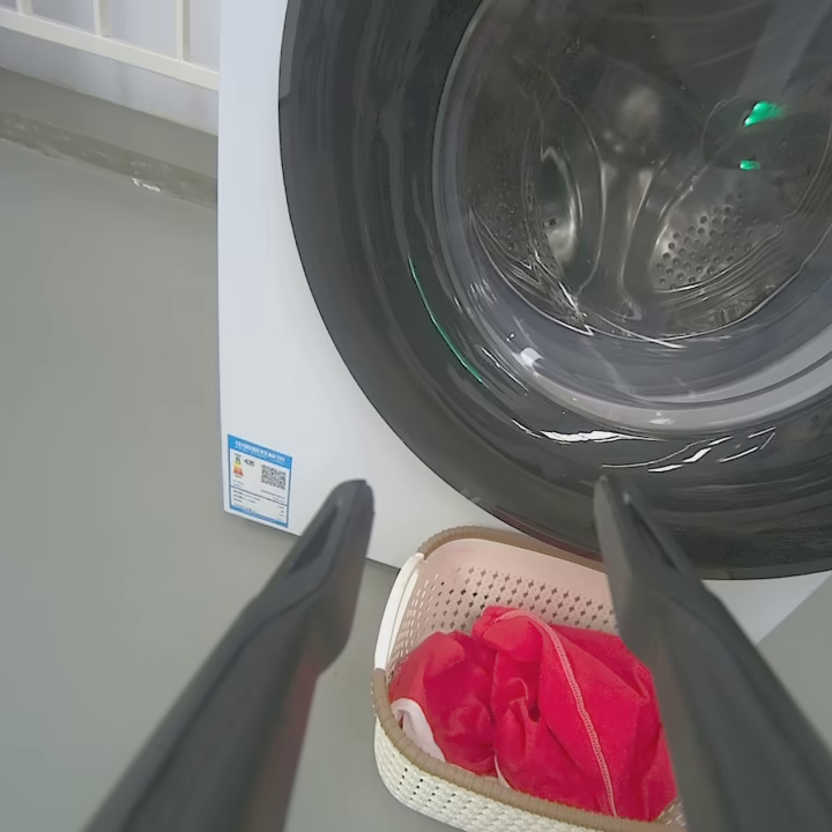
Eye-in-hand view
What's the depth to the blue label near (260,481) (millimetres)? approx. 597 millimetres
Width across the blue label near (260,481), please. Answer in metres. approx. 0.072 metres
